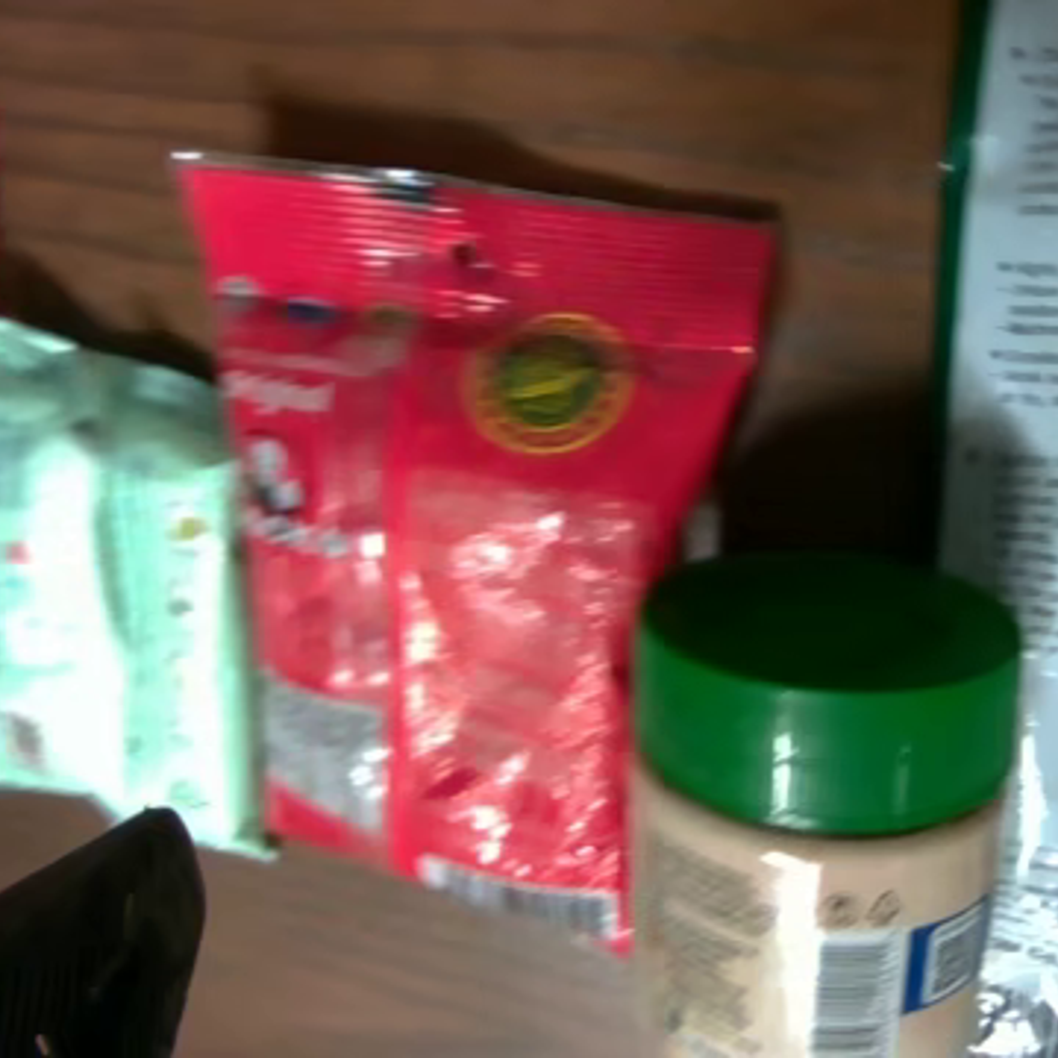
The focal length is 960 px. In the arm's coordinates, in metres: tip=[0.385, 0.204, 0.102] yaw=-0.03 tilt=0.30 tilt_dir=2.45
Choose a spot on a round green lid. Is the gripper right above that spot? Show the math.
Round green lid: pixel (824, 659)
Where the gripper would land: (738, 680)
Offset right in the image ~ 0.012 m
Offset up in the image ~ 0.001 m
Image right, in the arm's axes = (cos(yaw), sin(yaw)) = (cos(-0.03), sin(-0.03)) = (1.000, -0.030)
Image up, in the arm's axes = (-sin(yaw), cos(yaw)) = (0.030, 1.000)
Move = offset right * image right + offset up * image up = 0.012 * (1.000, -0.030) + 0.001 * (0.030, 1.000) = (0.012, 0.001) m
Target = tip + move = (0.385, 0.204) + (0.012, 0.001) = (0.397, 0.205) m
Length of the move = sqrt(0.012**2 + 0.001**2) = 0.012 m
Lined up (within 0.02 m)? 0.012 < 0.02, so yes
